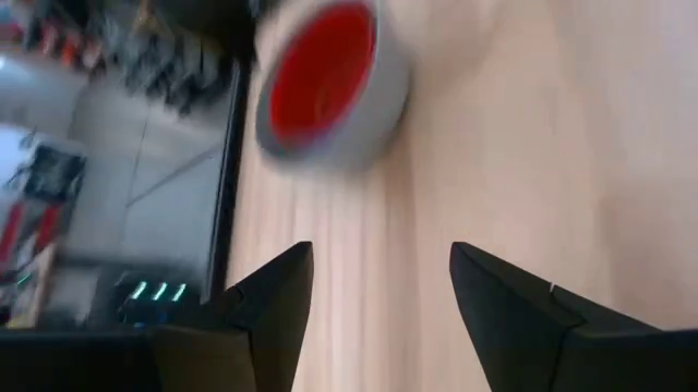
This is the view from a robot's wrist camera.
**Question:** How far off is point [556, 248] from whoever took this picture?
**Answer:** 188 millimeters

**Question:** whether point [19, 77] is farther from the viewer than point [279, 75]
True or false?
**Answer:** True

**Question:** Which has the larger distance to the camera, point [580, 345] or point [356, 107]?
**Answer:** Point [356, 107]

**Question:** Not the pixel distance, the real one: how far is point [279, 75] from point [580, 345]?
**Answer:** 317 millimeters

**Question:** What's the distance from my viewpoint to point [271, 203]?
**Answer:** 404 millimeters

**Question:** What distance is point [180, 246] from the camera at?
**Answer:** 2955 millimeters

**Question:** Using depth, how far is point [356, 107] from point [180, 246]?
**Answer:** 3099 millimeters

